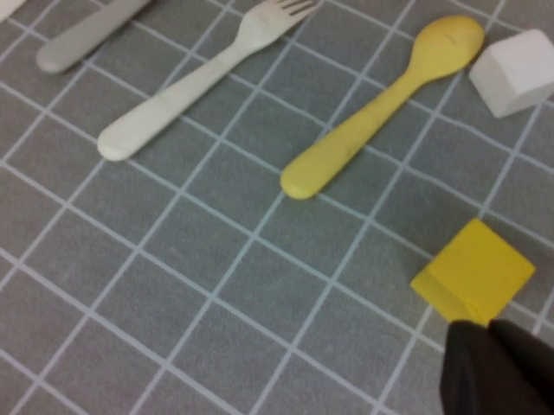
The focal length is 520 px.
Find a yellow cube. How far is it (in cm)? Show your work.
Location: (473, 272)
Edge pixels: (440, 313), (505, 241)
Size in pixels = √((505 − 440)² + (313 − 241)²) = 97 px
Physical size ≈ 4.7 cm
Distance = focal length × physical size / size in pixels = 520 × 4.7 / 97 = 25.2 cm
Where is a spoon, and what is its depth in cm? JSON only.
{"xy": [381, 109], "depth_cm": 29.7}
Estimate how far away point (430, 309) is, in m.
0.26
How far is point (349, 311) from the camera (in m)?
0.26
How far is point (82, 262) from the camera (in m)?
0.28
